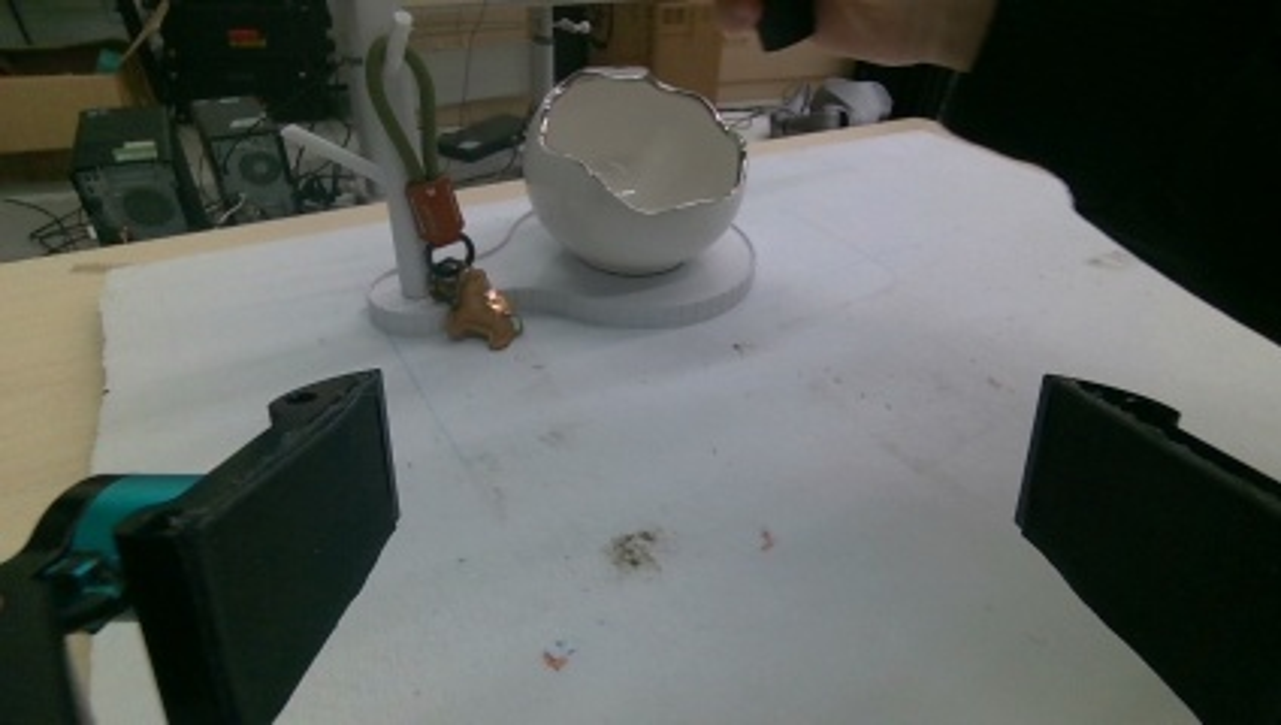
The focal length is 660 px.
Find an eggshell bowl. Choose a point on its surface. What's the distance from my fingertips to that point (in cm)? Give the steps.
Where the fingertips would meet: pixel (696, 406), depth ≈ 11.4 cm
Eggshell bowl: pixel (632, 149), depth ≈ 44.3 cm
Ahead = object depth − fingertip depth = 44.3 − 11.4 = 32.9 cm
Right of the fingertips ≈ -1.5 cm
Down from the fingertips ≈ -15.2 cm
Straight-line distance = √(ahead² + right² + down²) = √(32.9² + (-1.5)² + (-15.2)²) = 36.3 cm
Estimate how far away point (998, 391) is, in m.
0.367
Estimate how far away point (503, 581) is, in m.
0.248
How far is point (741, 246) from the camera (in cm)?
46.1
